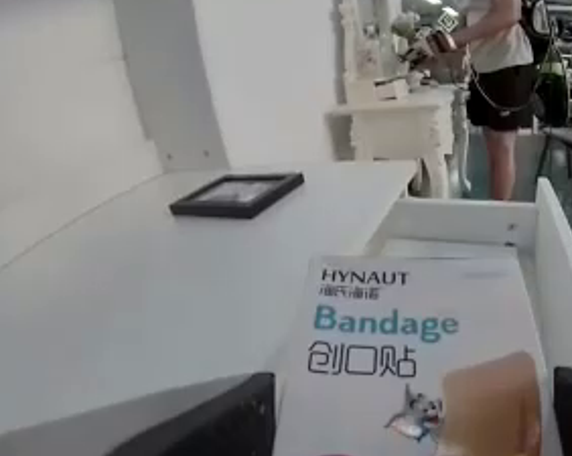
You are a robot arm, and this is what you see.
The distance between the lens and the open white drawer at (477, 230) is 36.8 cm.
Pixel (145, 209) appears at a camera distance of 52.0 cm.
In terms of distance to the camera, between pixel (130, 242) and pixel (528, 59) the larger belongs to pixel (528, 59).
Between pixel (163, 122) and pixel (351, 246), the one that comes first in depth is pixel (351, 246).
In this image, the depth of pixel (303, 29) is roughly 108.6 cm.
